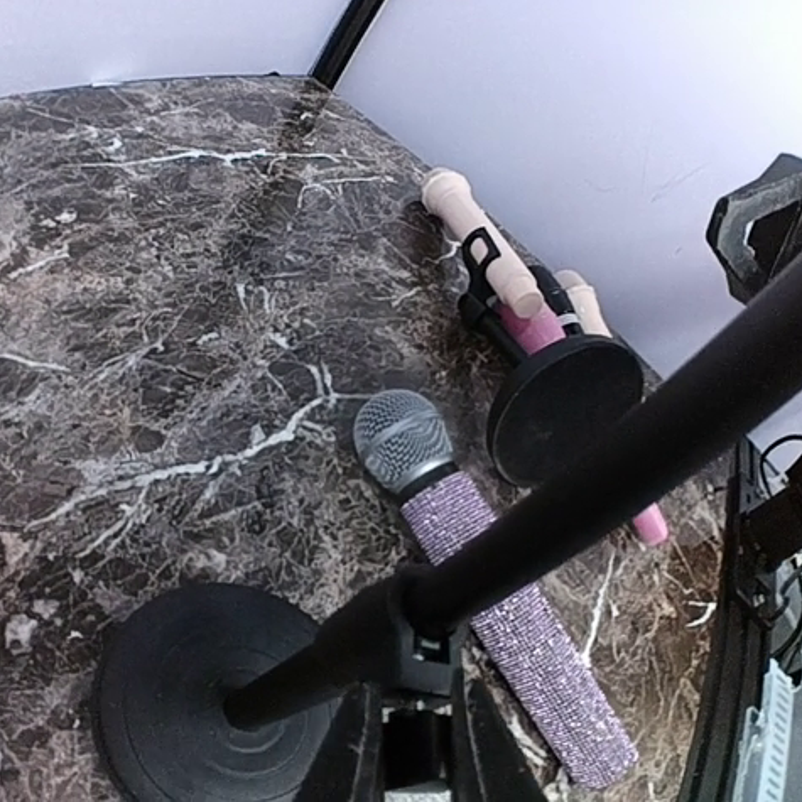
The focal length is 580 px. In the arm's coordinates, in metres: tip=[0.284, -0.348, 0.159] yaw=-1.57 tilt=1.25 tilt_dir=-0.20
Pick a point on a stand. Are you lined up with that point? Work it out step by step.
Stand: at (390, 640)
Where the gripper would land, going straight down: (235, 770)
Offset right in the image ~ -0.005 m (measured in the arm's xy plane; from this camera angle, the point appears right of the landing spot)
Offset up in the image ~ 0.012 m
Image right, in the arm's axes = (cos(yaw), sin(yaw)) = (cos(-1.57), sin(-1.57)) = (0.001, -1.000)
Image up, in the arm's axes = (-sin(yaw), cos(yaw)) = (1.000, 0.001)
Move = offset right * image right + offset up * image up = -0.005 * (0.001, -1.000) + 0.012 * (1.000, 0.001) = (0.012, 0.005) m
Goal = tip + move = (0.284, -0.348) + (0.012, 0.005) = (0.296, -0.343) m
Distance to move = sqrt(0.012**2 + 0.005**2) = 0.013 m
Lined up (within 0.02 m)? 0.013 < 0.02, so yes
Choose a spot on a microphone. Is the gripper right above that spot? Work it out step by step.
Microphone: at (402, 438)
Where the gripper would land, going straight down: (235, 770)
Offset right in the image ~ 0.053 m
Offset up in the image ~ 0.161 m
Image right, in the arm's axes = (cos(yaw), sin(yaw)) = (cos(-1.57), sin(-1.57)) = (0.001, -1.000)
Image up, in the arm's axes = (-sin(yaw), cos(yaw)) = (1.000, 0.001)
Move = offset right * image right + offset up * image up = 0.053 * (0.001, -1.000) + 0.161 * (1.000, 0.001) = (0.161, -0.053) m
Goal = tip + move = (0.284, -0.348) + (0.161, -0.053) = (0.445, -0.401) m
Distance to move = sqrt(0.161**2 + (-0.053)**2) = 0.169 m
Lined up (within 0.02 m)? 0.169 >= 0.02, so no
